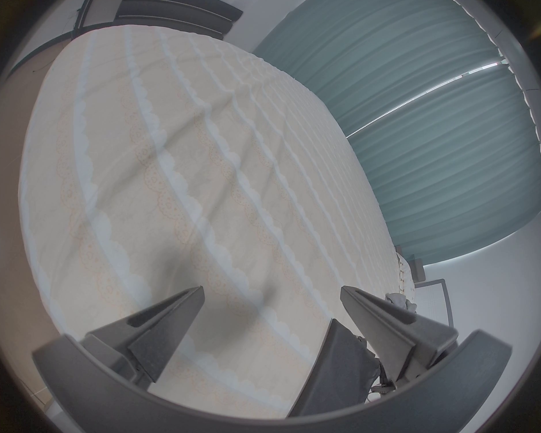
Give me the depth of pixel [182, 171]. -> About 13.2 cm.
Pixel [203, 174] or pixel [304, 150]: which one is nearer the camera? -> Pixel [203, 174] is in front.
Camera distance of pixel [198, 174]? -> I'd estimate 14.3 cm.
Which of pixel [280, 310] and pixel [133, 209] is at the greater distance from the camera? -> Pixel [280, 310] is more distant.
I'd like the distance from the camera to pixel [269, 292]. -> That's 15.6 cm.
